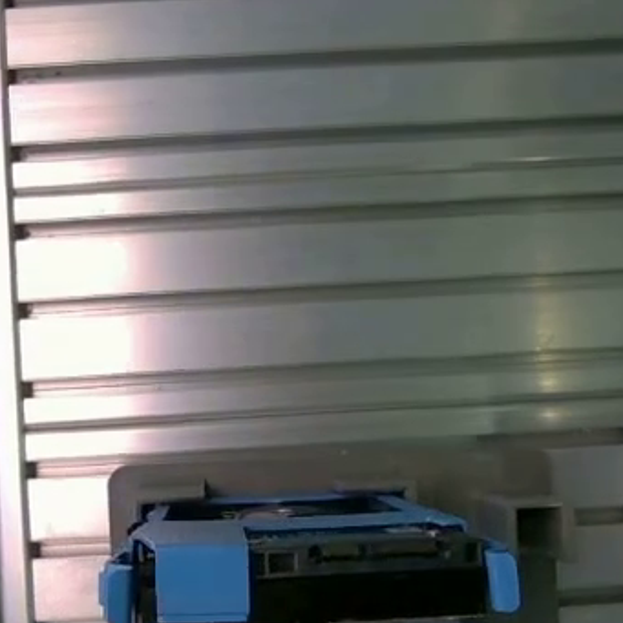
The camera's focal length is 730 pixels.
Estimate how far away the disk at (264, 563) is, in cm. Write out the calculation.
Actual size: about 11.2 cm
Opposite edges: (103, 569), (512, 554)
Apparent size = sqrt((512 - 103)^2 + (569 - 554)^2) = 409 px
Distance = focal length * actual size / apparent size = 730 * 11.2 / 409 = 20.0 cm
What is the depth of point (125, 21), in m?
0.364
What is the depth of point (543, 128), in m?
0.365
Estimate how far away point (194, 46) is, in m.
0.364
